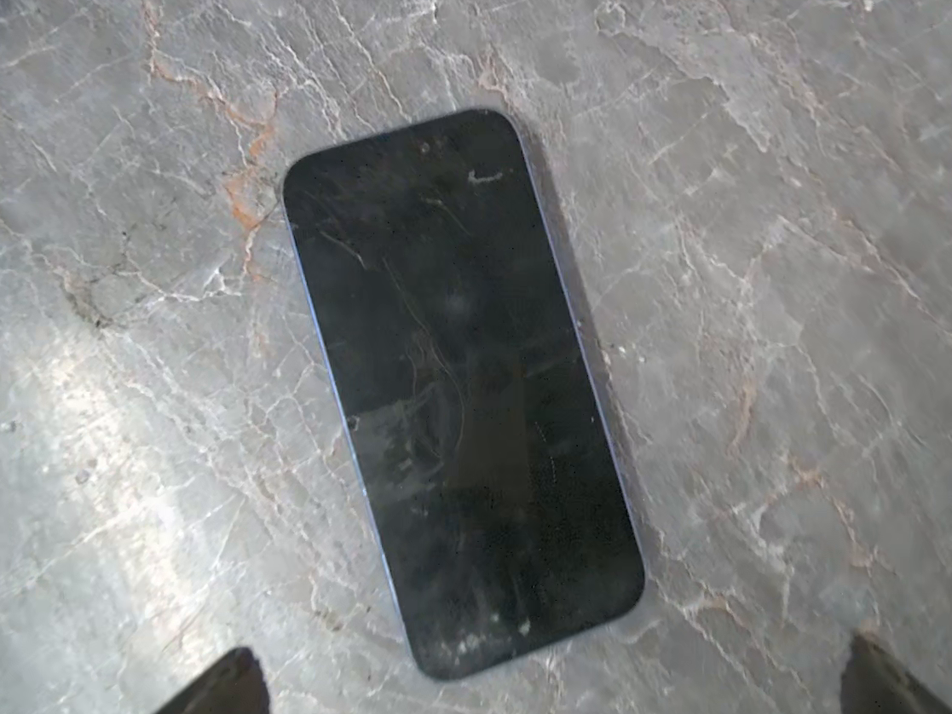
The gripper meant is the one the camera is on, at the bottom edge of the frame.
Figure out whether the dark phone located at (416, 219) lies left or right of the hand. Left.
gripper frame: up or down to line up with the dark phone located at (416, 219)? Up.
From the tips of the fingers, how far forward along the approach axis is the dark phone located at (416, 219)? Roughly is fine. 11 cm.
